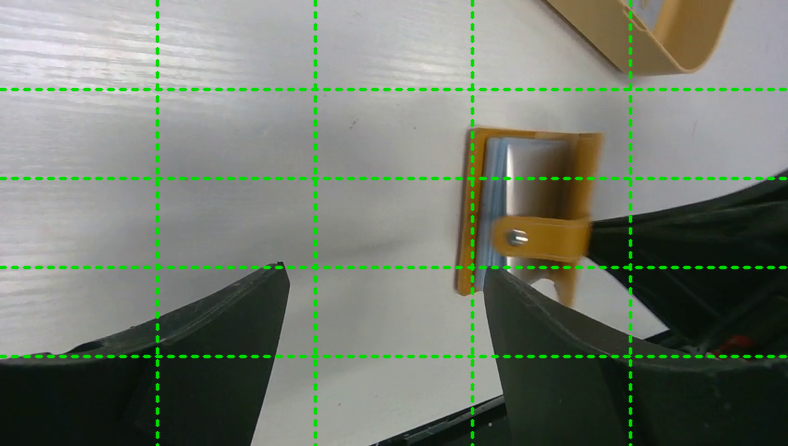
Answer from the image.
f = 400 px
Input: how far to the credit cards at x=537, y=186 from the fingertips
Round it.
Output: 14 cm
